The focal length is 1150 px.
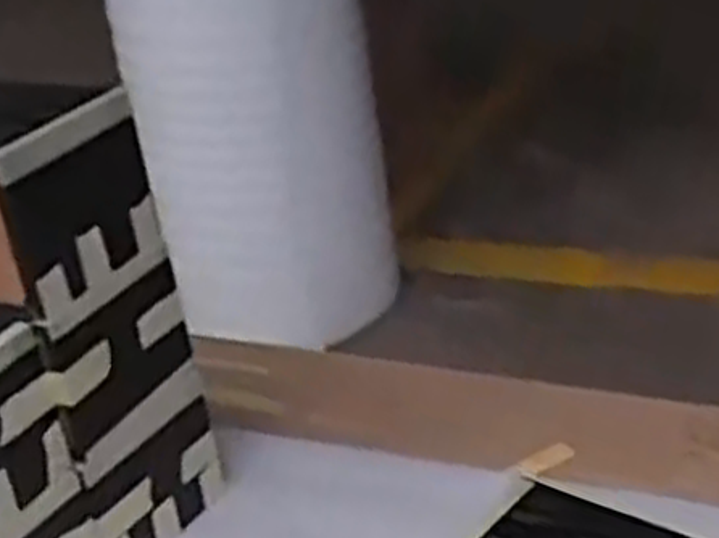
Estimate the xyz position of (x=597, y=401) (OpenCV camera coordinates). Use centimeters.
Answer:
(20.4, 11.4, 97.2)

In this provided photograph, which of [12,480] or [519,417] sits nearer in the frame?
[12,480]

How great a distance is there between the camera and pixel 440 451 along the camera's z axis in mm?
1058

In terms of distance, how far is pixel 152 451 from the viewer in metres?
0.856

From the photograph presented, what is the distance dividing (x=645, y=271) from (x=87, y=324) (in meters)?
1.654

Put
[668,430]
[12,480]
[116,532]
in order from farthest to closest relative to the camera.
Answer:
[668,430] > [116,532] > [12,480]

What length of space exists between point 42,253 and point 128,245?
2.49 inches

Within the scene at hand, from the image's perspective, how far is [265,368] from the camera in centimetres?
112.6

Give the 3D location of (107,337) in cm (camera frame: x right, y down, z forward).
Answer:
(-17.5, 4.9, 81.3)

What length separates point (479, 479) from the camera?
2.938ft

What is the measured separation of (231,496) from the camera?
904mm

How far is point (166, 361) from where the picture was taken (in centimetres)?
85.4

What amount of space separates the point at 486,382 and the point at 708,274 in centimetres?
123.7

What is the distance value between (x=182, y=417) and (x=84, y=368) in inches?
4.17

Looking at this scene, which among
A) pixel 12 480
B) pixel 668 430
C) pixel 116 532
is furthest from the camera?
pixel 668 430

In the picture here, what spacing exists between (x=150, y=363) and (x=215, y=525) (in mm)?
138

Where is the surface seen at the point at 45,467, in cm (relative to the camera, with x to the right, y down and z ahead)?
(-20.9, 13.4, 77.4)

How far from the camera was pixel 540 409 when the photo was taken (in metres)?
0.995

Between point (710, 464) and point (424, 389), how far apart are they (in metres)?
0.263

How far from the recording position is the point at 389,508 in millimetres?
855

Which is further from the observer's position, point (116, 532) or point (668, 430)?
point (668, 430)

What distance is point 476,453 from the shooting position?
3.421 ft
